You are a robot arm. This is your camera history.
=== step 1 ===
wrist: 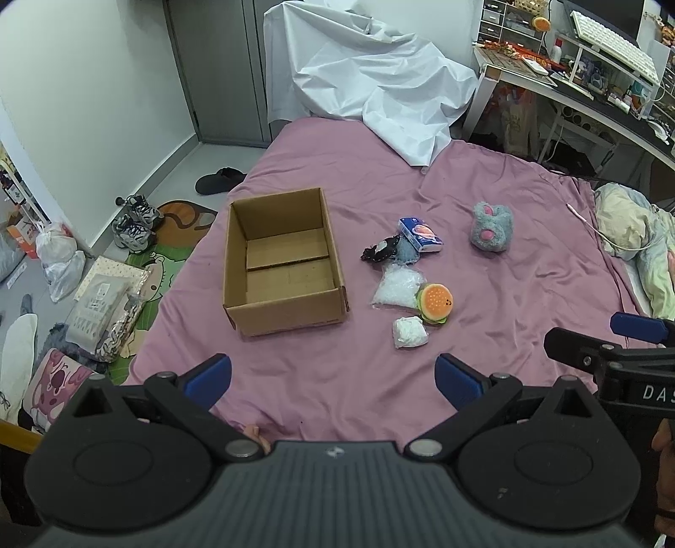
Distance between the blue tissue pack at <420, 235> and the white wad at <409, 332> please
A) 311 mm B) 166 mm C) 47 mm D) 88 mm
B
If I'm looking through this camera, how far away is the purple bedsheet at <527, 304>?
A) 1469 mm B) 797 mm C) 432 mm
C
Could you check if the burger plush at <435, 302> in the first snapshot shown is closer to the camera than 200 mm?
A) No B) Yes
A
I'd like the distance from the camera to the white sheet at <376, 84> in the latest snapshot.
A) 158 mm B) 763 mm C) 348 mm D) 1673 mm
B
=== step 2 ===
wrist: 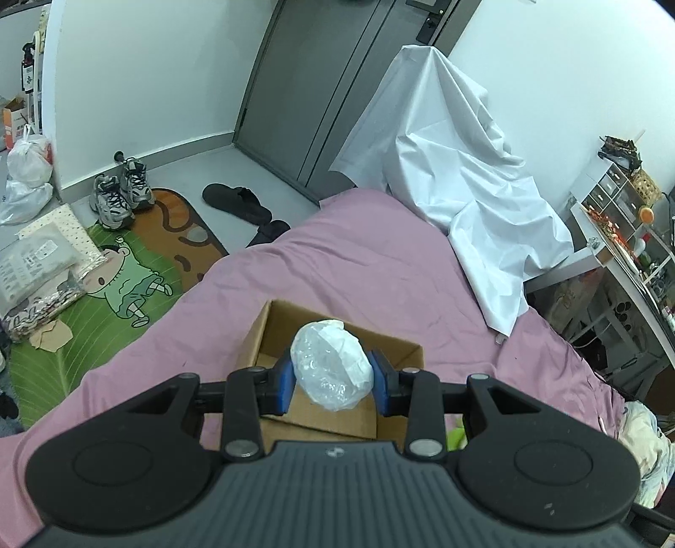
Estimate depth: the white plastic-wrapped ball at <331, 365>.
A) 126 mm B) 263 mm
A
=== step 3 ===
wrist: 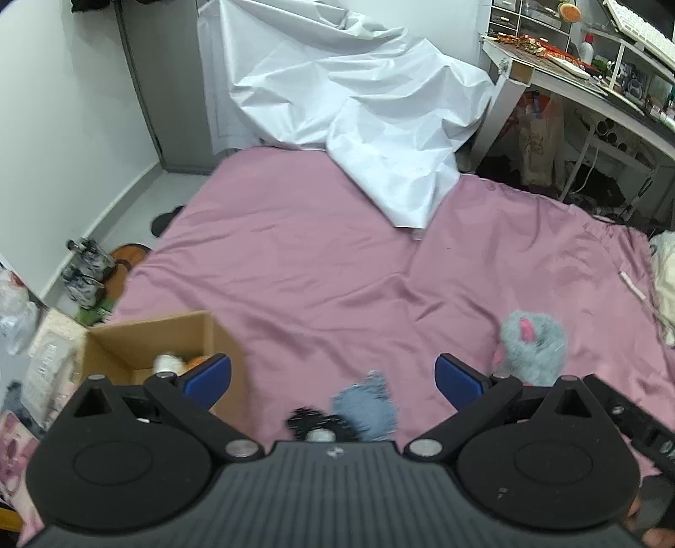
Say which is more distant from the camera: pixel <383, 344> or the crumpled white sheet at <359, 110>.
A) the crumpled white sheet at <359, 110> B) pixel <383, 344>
A
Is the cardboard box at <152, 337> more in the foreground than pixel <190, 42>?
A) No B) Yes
B
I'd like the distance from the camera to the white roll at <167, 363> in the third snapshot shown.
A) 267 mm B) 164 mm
A
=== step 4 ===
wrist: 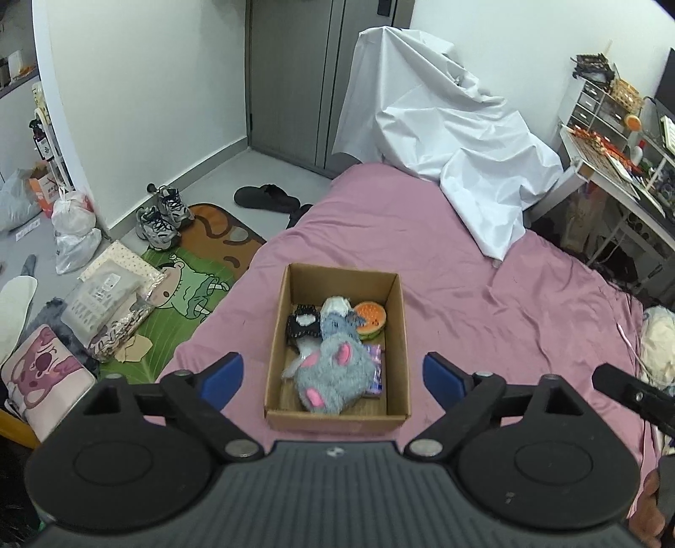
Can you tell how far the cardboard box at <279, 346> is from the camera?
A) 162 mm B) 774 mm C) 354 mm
C
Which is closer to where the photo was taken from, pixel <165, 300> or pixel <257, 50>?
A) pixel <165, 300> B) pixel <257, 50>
A
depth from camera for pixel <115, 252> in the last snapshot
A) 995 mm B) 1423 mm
A
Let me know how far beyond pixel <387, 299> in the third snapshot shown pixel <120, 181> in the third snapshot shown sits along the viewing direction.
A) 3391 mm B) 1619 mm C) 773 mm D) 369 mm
C
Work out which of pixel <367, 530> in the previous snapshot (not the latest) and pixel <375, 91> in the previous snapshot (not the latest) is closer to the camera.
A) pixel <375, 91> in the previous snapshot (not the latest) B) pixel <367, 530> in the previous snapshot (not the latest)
B
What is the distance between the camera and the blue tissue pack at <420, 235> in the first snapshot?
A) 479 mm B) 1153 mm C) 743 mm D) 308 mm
A
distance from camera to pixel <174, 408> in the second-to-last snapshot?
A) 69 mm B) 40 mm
A
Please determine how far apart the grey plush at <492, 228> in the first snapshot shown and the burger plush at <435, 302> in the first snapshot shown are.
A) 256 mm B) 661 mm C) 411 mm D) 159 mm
D
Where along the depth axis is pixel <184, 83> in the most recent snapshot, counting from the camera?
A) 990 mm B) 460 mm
A
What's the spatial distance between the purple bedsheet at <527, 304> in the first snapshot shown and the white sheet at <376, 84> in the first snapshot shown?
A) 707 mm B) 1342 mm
A
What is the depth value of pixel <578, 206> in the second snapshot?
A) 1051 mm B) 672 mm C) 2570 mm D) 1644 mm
B
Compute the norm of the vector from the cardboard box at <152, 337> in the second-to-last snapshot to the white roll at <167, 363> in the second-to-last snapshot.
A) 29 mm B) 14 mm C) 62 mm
A
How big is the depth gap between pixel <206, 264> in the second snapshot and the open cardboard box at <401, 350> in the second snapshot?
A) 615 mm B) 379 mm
A
